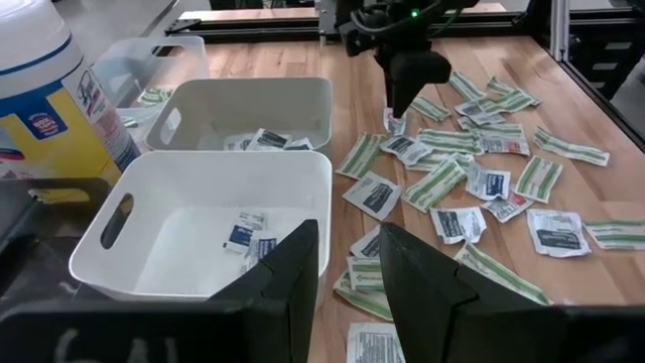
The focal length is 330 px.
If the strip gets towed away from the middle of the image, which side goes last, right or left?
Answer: left
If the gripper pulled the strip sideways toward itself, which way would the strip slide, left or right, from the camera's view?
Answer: left
